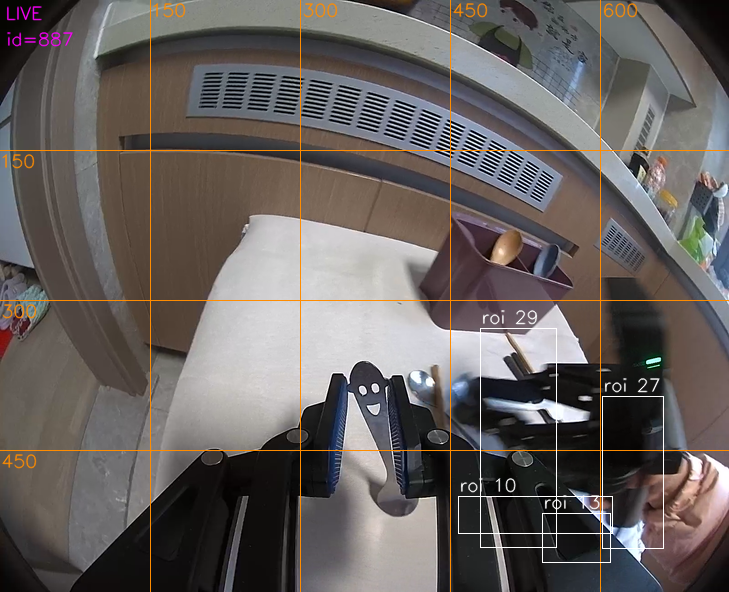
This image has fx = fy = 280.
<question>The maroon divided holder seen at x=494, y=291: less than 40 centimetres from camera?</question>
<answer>yep</answer>
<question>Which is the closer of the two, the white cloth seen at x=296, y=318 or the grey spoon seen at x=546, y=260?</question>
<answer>The white cloth is closer to the camera.</answer>
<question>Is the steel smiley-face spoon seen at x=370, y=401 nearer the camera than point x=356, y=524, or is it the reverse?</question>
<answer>The steel smiley-face spoon seen at x=370, y=401 is closest.</answer>
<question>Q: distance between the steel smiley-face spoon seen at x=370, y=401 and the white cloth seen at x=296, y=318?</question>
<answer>~16.6 centimetres</answer>
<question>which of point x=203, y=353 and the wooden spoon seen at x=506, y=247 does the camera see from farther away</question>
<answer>The wooden spoon seen at x=506, y=247 lies farther out.</answer>
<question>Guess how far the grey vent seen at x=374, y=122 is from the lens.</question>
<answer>30.8 centimetres.</answer>
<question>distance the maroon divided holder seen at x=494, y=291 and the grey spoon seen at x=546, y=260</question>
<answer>About 13.9 centimetres, straight-line.</answer>
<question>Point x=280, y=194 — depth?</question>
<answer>Roughly 37.0 centimetres from the viewpoint.</answer>
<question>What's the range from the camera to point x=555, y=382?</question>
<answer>Looks like 17.7 centimetres.</answer>
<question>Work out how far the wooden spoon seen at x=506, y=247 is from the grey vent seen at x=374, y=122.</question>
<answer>approx 23.2 centimetres</answer>
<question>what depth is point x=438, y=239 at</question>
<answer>Close to 44.1 centimetres.</answer>
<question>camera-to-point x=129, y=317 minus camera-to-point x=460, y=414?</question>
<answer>By about 30.5 centimetres.</answer>
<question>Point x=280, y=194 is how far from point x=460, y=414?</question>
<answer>My estimate is 36.0 centimetres.</answer>
